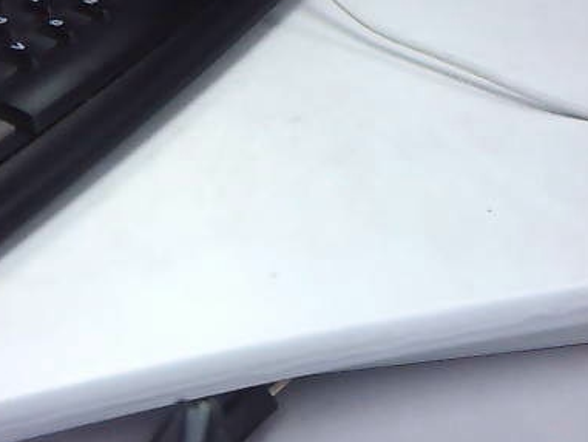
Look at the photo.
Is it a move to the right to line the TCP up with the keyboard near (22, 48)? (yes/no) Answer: no
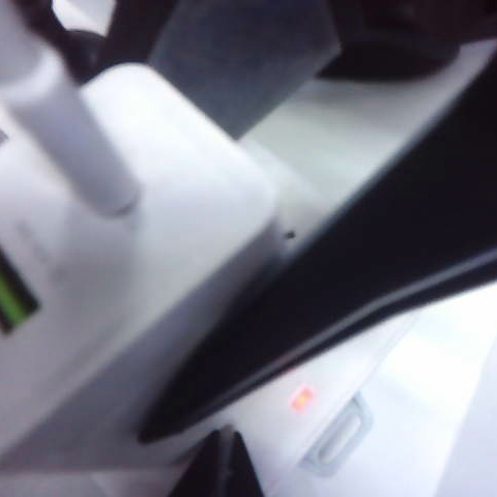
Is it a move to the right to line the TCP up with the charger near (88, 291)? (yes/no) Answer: no
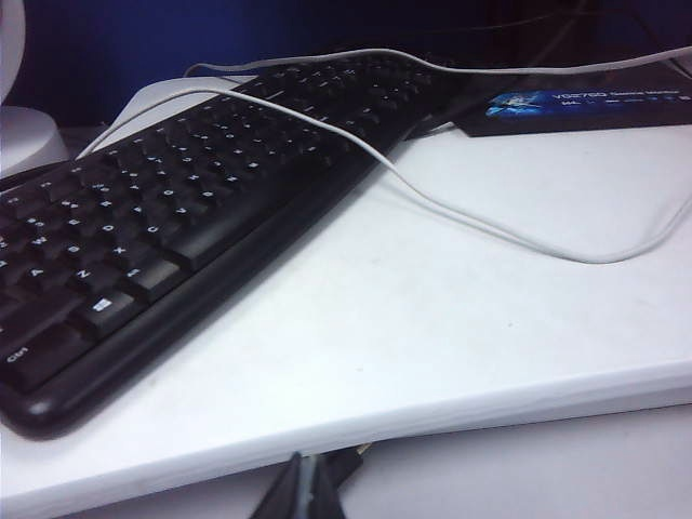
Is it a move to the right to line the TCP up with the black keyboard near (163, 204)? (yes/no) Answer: no
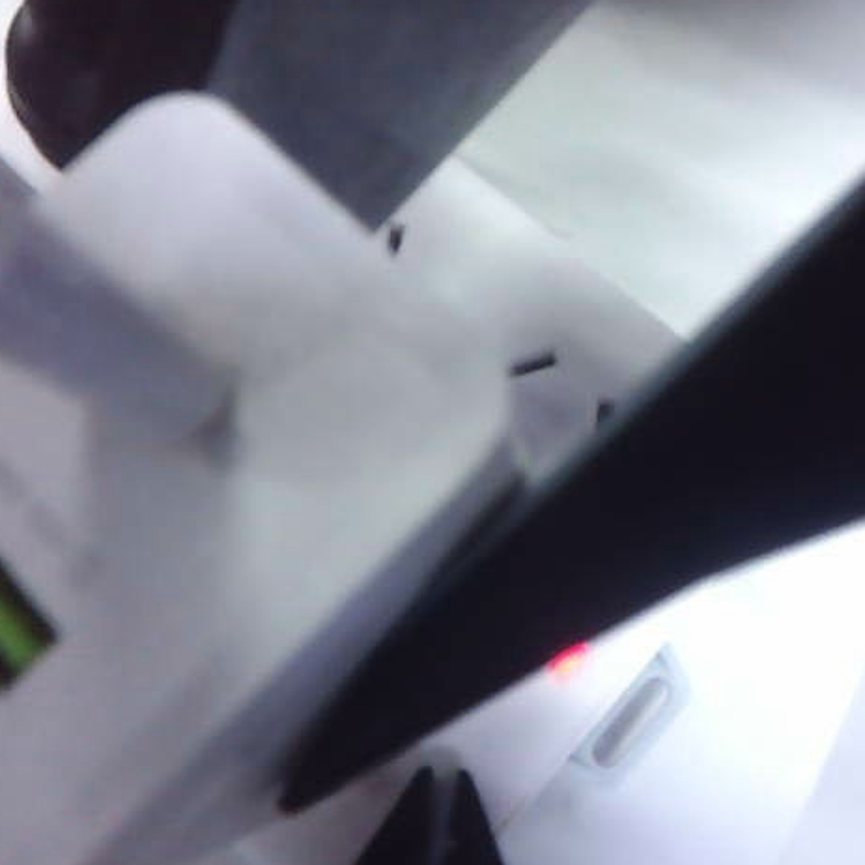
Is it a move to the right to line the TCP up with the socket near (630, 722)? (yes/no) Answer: yes
